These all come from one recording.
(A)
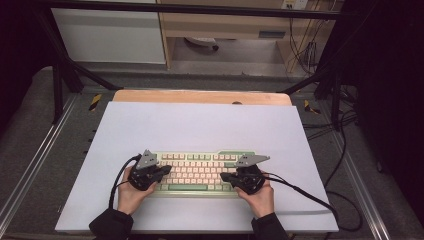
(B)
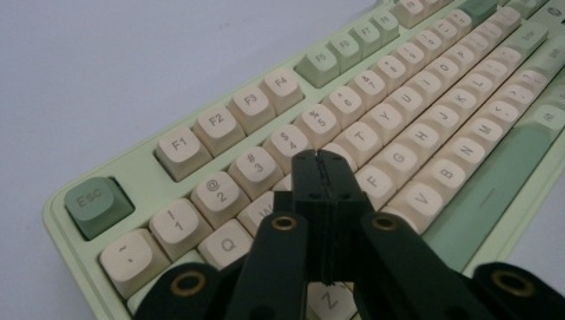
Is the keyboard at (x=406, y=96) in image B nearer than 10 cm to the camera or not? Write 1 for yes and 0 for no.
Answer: 0
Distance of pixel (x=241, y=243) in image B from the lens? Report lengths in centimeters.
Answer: 11.1 cm from the camera.
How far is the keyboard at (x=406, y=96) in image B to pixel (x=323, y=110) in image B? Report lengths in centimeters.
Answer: That's roughly 4.8 cm.
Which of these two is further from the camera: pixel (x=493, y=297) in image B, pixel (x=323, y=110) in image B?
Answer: Pixel (x=323, y=110) in image B is farther.
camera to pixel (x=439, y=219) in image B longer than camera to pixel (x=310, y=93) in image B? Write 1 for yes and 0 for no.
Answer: 0
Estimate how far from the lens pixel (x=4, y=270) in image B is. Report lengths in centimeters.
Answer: I'd estimate 13.2 cm.
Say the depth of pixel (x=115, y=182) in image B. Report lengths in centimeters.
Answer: It's about 12.6 cm away.
